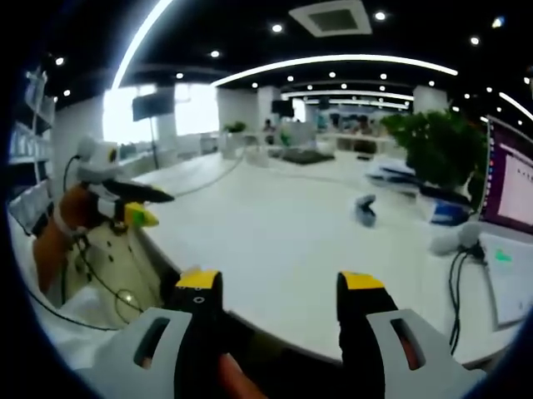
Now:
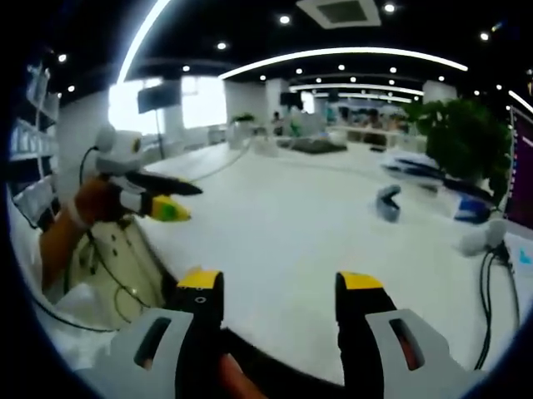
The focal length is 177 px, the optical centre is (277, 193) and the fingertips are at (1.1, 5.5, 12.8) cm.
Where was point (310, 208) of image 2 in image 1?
[297, 215]
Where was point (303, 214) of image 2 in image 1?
[291, 221]
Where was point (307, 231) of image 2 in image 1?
[294, 236]
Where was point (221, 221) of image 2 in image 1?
[219, 227]
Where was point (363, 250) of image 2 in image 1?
[341, 251]
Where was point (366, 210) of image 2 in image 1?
[346, 217]
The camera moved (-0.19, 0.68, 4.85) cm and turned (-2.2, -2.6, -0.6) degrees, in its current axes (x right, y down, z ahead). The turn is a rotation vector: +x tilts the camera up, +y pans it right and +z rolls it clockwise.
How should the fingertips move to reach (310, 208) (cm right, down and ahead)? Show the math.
Same point in image 1: (297, 215)
Lens distortion: small
Without the rotation = (297, 215) rotated by (2.2, 2.6, 0.6) degrees = (305, 208)
Shift in x = 305 − 310 = -5 px, too small to triangulate
Depth by eye ≈ 31.0 cm
Right of the camera = (x − centre x) × depth ÷ focal length = (310 − 277) × 31.0 ÷ 177 = 5.8 cm
Down from the camera = (y − centre y) × depth ÷ focal length = (208 − 193) × 31.0 ÷ 177 = 2.6 cm
From the fingertips = (right, down, depth) − fingertips = (5.8, 2.6, 31.0) − (1.1, 5.5, 12.8) = (4.7, -2.9, 18.2) cm
Would closing now pinch that exact spot? no
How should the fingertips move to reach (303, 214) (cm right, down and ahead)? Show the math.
Same point in image 1: (291, 221)
Lens distortion: small
Without the rotation = (291, 221) rotated by (2.2, 2.6, 0.6) degrees = (299, 214)
Shift in x = 299 − 303 = -4 px, too small to triangulate
Depth by eye ≈ 29.1 cm
Right of the camera ≈ 4.4 cm
Down from the camera ≈ 3.6 cm
From the fingertips = (right, down, depth) − fingertips = (4.4, 3.6, 29.1) − (1.1, 5.5, 12.8) = (3.3, -1.9, 16.3) cm
Would closing now pinch that exact spot? no
